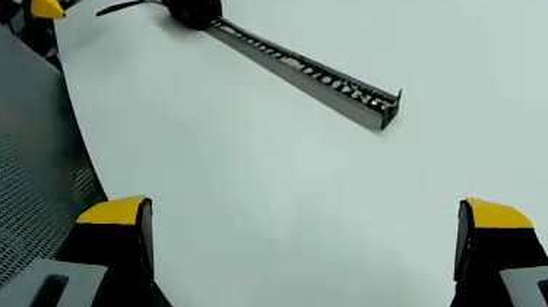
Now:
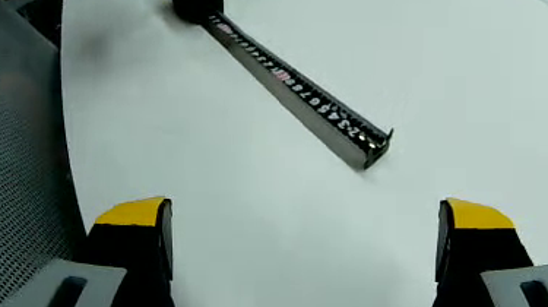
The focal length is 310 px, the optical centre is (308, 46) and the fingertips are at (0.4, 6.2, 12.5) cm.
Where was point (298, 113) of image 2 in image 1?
[312, 92]
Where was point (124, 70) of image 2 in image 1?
[137, 79]
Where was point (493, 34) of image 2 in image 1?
[475, 9]
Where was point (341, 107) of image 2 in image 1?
[351, 81]
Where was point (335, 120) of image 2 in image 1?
[348, 92]
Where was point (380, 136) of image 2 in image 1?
[391, 99]
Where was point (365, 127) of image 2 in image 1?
[376, 94]
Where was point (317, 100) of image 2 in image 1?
[328, 78]
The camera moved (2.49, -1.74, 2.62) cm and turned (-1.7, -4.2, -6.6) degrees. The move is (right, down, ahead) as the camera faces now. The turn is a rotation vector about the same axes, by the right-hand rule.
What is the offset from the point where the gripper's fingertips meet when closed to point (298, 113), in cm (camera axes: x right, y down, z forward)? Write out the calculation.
In image 1: (312, 92)
Lens distortion: small
Without the rotation = (312, 92) rotated by (1.7, 4.2, 6.6) degrees = (330, 84)
Shift in x = 330 - 298 = 32 px
Pixels from centre = 330 - 308 = 22 px
Depth = (focal length × move right - pixels from centre × move ahead) / shift = (310 × 2.49 - 22 × 2.62) / 32 = (771.9 - 57.64) / 32 = 714.26 / 32 = 22.3 cm
Right of the camera = (x - centre x) × depth / focal length = (298 - 308) × 22.3 / 310 = -0.7 cm
Down from the camera = (y - centre y) × depth / focal length = (113 - 46) × 22.3 / 310 = 4.8 cm
From the fingertips = (right, down, depth) - fingertips = (-0.7, 4.8, 22.3) - (0.4, 6.2, 12.5) = (-1.1, -1.4, 9.8) cm
Between the fingers? no
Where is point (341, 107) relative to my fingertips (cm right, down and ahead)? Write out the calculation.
In image 1: (351, 81)
Lens distortion: small
Without the rotation = (351, 81) rotated by (1.7, 4.2, 6.6) degrees = (370, 78)
Shift in x = 370 - 341 = 29 px
Pixels from centre = 370 - 308 = 62 px
Depth = (focal length × move right - pixels from centre × move ahead) / shift = (310 × 2.49 - 62 × 2.62) / 29 = (771.9 - 162.44) / 29 = 609.46 / 29 = 21.0 cm
Right of the camera = (x - centre x) × depth / focal length = (341 - 308) × 21.0 / 310 = 2.2 cm
Down from the camera = (y - centre y) × depth / focal length = (107 - 46) × 21.0 / 310 = 4.1 cm
From the fingertips = (right, down, depth) - fingertips = (2.2, 4.1, 21.0) - (0.4, 6.2, 12.5) = (1.8, -2.1, 8.5) cm
Between the fingers? no
